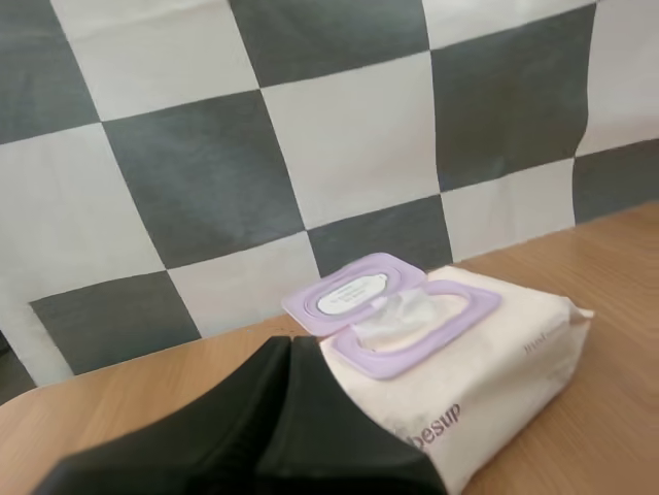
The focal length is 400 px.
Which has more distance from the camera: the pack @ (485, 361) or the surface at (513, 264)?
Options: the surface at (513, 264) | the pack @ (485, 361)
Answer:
the surface at (513, 264)
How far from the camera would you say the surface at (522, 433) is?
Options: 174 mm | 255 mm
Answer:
255 mm
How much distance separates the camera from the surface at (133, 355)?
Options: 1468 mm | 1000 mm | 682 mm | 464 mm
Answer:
464 mm
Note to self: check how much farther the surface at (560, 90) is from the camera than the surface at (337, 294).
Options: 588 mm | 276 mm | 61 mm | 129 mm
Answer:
61 mm
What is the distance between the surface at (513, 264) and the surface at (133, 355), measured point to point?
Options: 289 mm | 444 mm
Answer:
444 mm
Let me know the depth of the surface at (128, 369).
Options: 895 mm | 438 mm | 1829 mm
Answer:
438 mm
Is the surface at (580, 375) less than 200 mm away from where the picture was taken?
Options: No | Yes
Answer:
No
